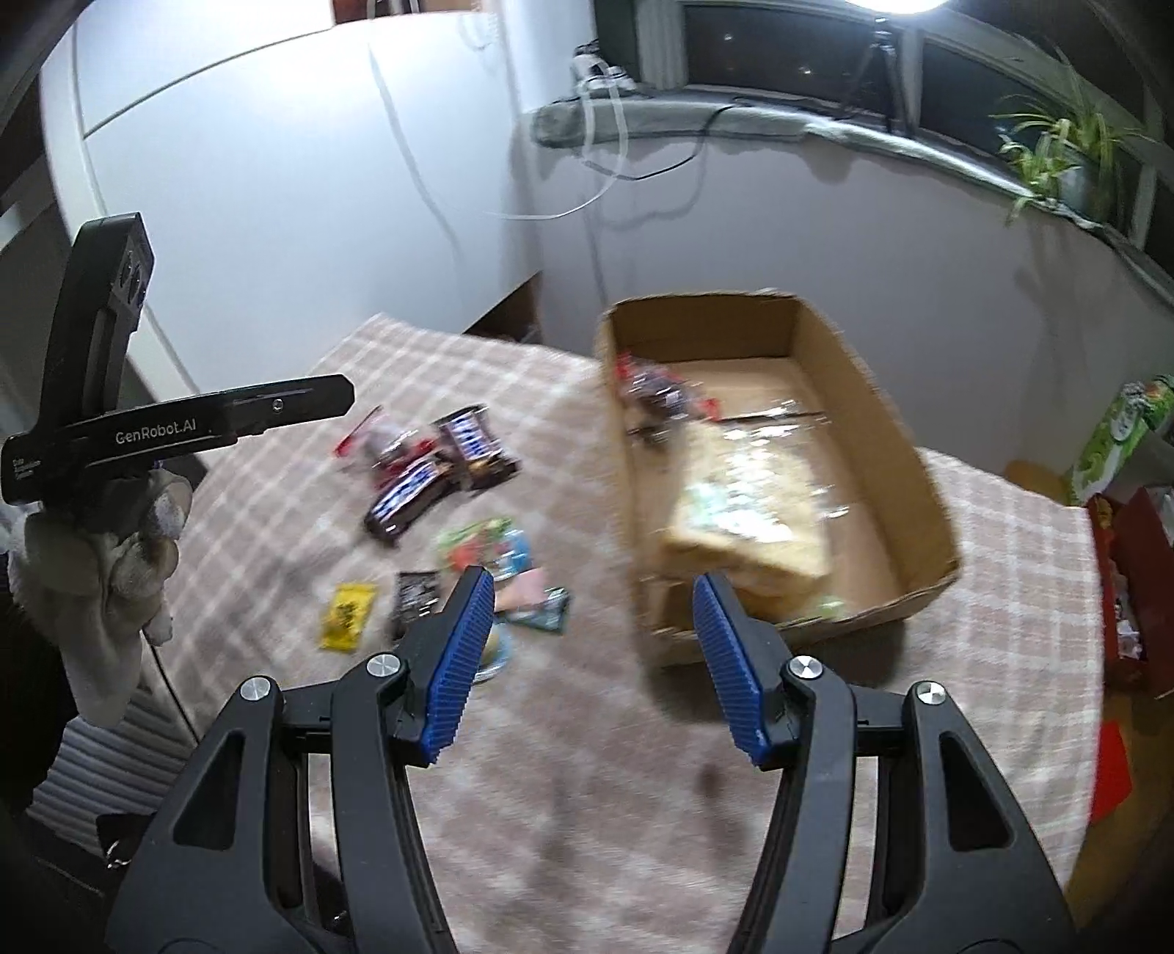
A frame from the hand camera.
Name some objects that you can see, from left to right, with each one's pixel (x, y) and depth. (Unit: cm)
- yellow candy packet: [344, 621], 22.9 cm
- red candy package: [376, 444], 30.2 cm
- black candy packet: [417, 593], 23.9 cm
- chocolate bar: [428, 480], 28.7 cm
- chocolate bar: [480, 461], 29.1 cm
- colorful snack wrapper: [495, 544], 24.9 cm
- black candy packet: [549, 616], 23.2 cm
- red candy package: [662, 397], 28.0 cm
- packaged bread loaf: [747, 508], 18.8 cm
- cardboard box: [894, 550], 22.0 cm

